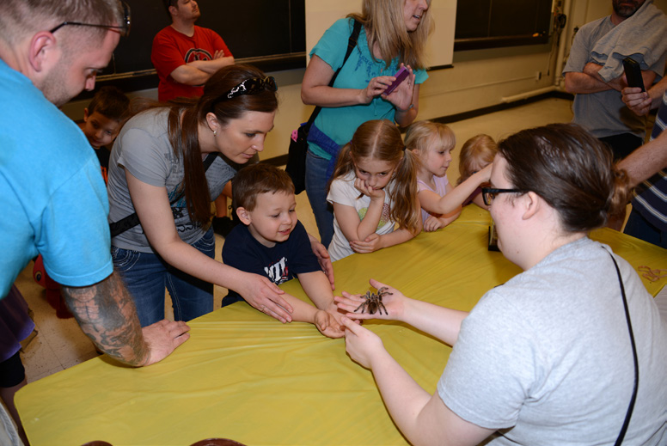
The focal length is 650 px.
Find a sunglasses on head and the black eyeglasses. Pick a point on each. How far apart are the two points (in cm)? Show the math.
Sunglasses on head: pixel (248, 88), depth ≈ 153.0 cm
Black eyeglasses: pixel (493, 192), depth ≈ 119.5 cm
Gap in the image plane ≈ 55.5 cm
Depth gap = 153.0 - 119.5 = 33.5 cm
Total distance = √(gap in the image plane² + depth gap²) = √(55.5² + 33.5²) = 64.8 cm
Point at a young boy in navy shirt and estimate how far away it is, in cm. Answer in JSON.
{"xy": [278, 244], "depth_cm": 175.4}
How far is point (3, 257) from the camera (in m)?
1.051
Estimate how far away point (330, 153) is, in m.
2.108
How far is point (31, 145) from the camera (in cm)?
102.8
